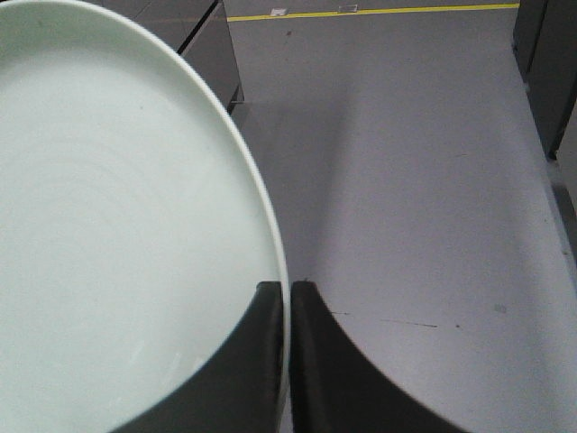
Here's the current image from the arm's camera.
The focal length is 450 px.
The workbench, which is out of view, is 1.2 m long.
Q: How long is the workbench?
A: 1.2 m
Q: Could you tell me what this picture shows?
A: A pale, rounded, plate-like object is held up close by a dark gripper, with a grey floor, a yellow line and dark furniture-like shapes behind it.
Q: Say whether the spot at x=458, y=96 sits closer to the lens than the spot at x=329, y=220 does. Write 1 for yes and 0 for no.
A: 0
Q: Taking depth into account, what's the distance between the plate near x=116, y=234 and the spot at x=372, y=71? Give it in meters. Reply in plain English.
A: The segment joining the plate near x=116, y=234 and the spot at x=372, y=71 has a length of 2.18 metres.
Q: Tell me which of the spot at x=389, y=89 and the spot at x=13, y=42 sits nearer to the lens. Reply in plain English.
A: Of the spot at x=389, y=89 and the spot at x=13, y=42, the shallower in depth is the spot at x=13, y=42.
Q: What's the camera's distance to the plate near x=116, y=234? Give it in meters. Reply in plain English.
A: The camera sees the plate near x=116, y=234 at a depth of 0.16 metres.
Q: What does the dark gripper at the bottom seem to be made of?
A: It looks like black plastic or rubber.
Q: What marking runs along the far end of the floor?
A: A yellow stripe runs across it.
